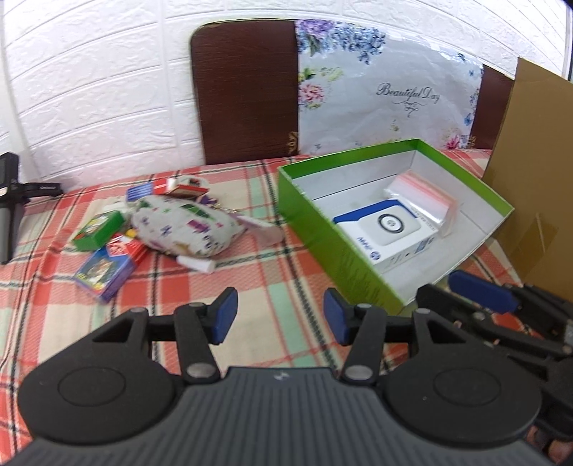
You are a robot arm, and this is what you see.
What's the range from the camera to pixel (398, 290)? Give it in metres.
0.265 m
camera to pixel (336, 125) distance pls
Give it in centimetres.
46.6 cm
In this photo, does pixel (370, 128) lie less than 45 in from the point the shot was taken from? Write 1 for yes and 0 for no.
1
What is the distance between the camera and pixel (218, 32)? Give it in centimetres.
32.1 cm
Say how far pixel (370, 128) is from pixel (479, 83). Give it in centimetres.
35.2 cm
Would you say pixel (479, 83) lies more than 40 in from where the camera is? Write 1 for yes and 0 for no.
0
